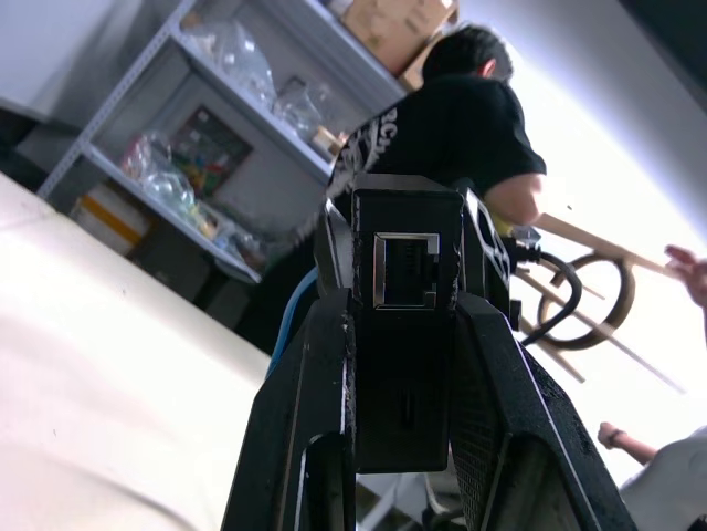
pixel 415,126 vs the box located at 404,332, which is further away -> pixel 415,126
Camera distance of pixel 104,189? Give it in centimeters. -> 138.3 centimeters
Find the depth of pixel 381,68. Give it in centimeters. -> 136.5 centimeters
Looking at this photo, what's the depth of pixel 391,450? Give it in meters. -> 0.092 meters
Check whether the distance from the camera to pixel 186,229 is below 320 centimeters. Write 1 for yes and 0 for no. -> 1
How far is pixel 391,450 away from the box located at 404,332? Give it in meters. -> 0.026 meters
